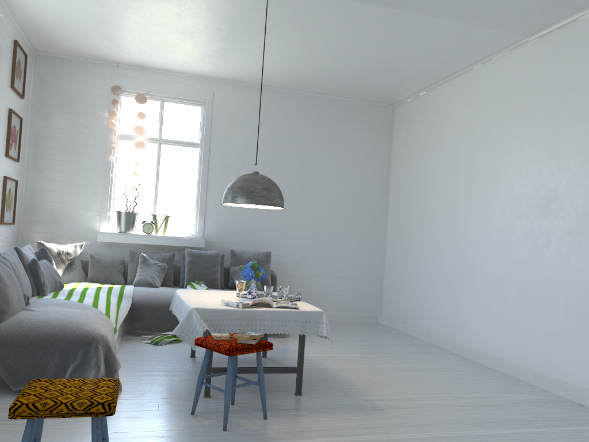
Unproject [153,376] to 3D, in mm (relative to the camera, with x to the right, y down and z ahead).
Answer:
(-1265, 1306, 4570)

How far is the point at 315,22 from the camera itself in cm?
555

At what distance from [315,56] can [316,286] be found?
11.8 feet

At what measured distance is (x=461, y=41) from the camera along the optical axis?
5.79 m

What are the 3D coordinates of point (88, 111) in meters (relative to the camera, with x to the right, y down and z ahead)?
(-2.96, -1.70, 7.33)

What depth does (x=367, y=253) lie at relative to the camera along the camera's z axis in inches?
337

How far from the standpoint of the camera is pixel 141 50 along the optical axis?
22.3 feet

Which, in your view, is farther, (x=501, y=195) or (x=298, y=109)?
(x=298, y=109)

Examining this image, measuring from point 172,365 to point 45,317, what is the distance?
52.4 inches

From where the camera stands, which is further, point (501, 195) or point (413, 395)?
point (501, 195)

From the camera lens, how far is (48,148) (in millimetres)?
7187

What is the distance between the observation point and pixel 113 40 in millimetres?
6512

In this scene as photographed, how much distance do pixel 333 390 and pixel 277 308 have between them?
912 millimetres

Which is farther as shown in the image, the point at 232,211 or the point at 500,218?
the point at 232,211

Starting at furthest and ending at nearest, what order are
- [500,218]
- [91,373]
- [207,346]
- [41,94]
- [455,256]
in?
[41,94]
[455,256]
[500,218]
[91,373]
[207,346]

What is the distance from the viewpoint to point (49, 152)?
719 cm

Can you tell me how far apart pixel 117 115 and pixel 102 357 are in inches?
176

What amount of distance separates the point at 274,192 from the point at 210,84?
153 inches

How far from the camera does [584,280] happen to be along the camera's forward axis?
468 centimetres

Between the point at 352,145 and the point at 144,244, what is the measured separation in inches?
145

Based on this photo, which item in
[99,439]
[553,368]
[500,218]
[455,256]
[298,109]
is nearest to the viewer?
[99,439]

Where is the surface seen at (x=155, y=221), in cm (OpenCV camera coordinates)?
(-204, -13, 748)

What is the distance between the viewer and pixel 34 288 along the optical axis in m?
5.34
